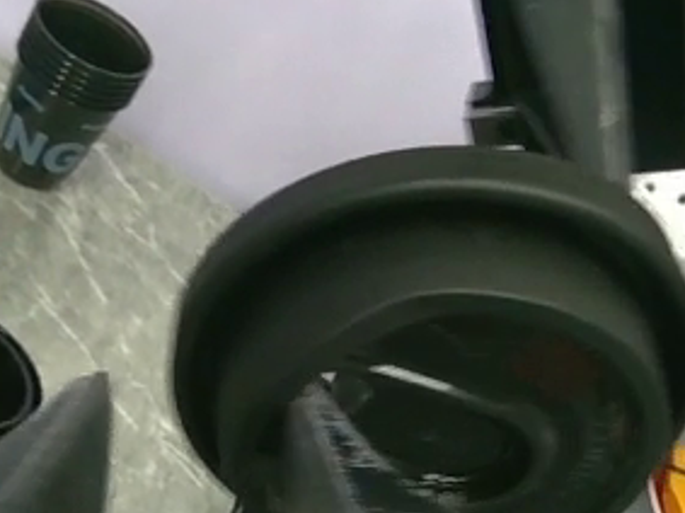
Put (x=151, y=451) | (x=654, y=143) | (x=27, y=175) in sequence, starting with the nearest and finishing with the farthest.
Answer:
(x=654, y=143) < (x=151, y=451) < (x=27, y=175)

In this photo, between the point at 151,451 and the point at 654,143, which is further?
the point at 151,451

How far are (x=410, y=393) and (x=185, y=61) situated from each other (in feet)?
2.31

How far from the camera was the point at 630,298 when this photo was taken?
0.14m

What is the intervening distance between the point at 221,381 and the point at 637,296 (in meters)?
0.06

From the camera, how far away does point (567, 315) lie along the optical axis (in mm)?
131

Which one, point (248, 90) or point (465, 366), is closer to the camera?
point (465, 366)

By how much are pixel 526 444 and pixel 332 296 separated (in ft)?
0.13

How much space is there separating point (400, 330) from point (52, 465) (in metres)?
0.05

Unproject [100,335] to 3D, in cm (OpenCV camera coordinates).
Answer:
(-16.3, 5.3, 62.6)

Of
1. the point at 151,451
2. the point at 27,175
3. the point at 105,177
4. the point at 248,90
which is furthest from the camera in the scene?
the point at 248,90

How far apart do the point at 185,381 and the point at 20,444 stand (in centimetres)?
4.0

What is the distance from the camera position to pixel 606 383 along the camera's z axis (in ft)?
0.46

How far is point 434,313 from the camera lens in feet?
0.43

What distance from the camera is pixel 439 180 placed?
5.25 inches

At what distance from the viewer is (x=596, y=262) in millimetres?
139

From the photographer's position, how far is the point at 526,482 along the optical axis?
0.501 ft

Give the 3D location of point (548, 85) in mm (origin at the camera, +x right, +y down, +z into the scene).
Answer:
(34, -29, 167)

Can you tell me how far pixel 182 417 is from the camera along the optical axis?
15.0 centimetres

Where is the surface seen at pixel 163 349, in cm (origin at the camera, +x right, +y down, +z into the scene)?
(-12.5, 6.5, 65.3)

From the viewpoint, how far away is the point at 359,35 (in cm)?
77.4

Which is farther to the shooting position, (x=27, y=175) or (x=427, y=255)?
(x=27, y=175)
